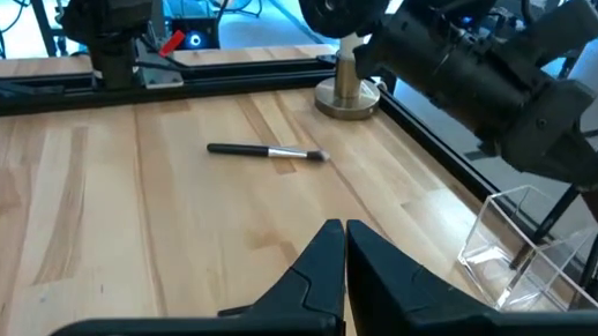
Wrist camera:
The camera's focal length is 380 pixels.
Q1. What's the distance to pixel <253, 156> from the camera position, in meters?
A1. roughly 0.453 meters

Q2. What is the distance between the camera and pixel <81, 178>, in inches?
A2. roughly 15.7 inches

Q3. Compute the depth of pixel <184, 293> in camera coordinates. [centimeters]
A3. roughly 30.0 centimeters

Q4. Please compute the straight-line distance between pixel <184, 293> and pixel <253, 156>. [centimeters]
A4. roughly 19.4 centimeters

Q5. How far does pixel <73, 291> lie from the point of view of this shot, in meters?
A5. roughly 0.295 meters

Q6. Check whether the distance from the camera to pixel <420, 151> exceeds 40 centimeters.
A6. yes

